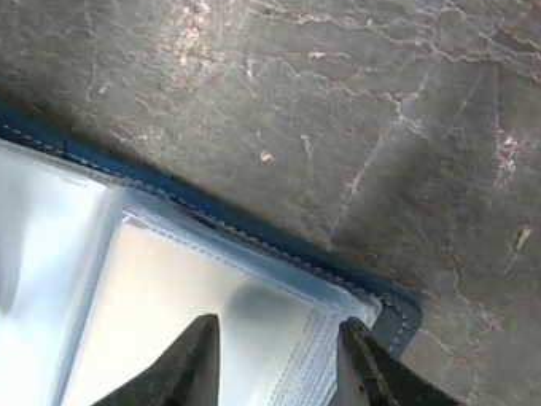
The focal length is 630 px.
(1) If I'm looking through this camera, how far away is point (451, 324)?
Solution: 16.0 cm
(2) How much is the distance from point (314, 78) to point (311, 317)?
Solution: 5.9 cm
(3) For this image, determine the depth of point (311, 317).
Solution: 15.9 cm
(4) Between point (451, 324) and point (468, 239), what's the distance?
Solution: 2.4 cm
(5) distance camera point (314, 78)
Solution: 14.8 cm
(6) How far is point (342, 277) to point (15, 155)?
Solution: 9.1 cm
(7) How far off is point (342, 277) from whoever took this picture?
Solution: 16.0 cm
